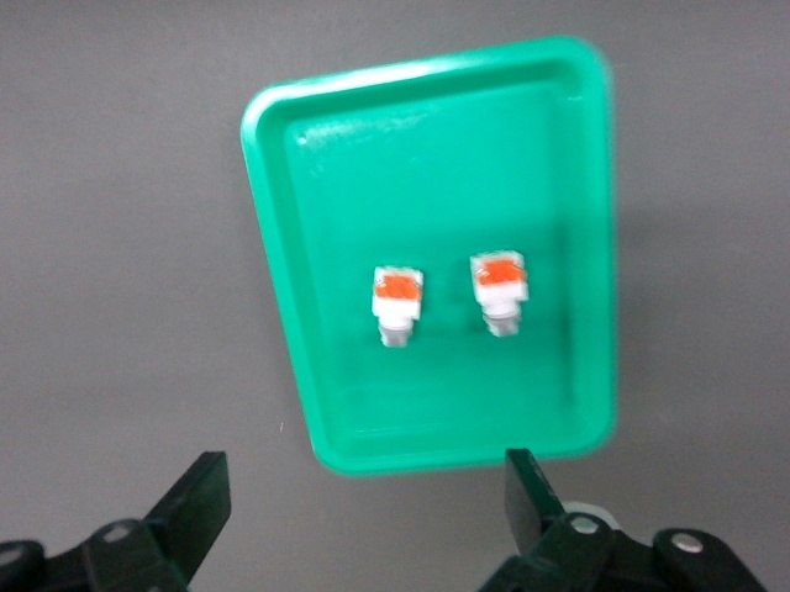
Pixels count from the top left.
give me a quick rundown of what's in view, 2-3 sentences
A green tray with rounded corners sits on a plain grey surface. Inside it are two small white parts, each with an orange patch and a greyish narrow end. Two black gripper fingers show at the bottom edge of the photo.
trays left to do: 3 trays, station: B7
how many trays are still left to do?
There are 3 trays left to do.
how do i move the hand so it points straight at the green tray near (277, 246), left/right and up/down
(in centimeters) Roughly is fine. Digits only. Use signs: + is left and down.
[9, -9]
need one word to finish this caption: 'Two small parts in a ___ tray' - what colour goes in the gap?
Green
